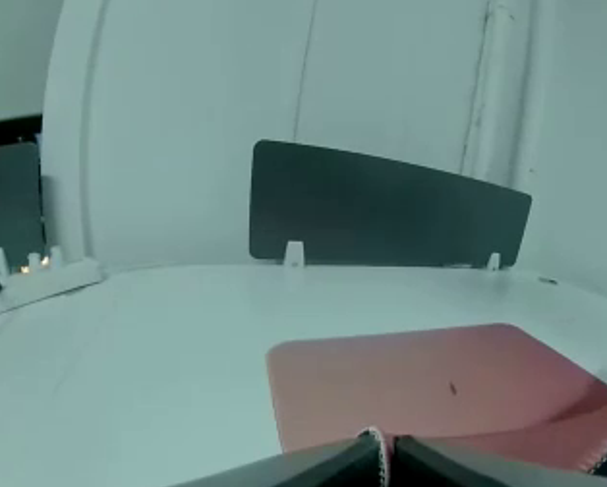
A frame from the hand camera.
- the dark divider at x=385, y=207 depth from viewpoint: 0.674m
- pixel x=289, y=445 z-depth: 0.191m
- depth at pixel x=364, y=122: 0.746m
- 3D dist pixel x=277, y=109 to the dark divider at x=385, y=207: 0.348m
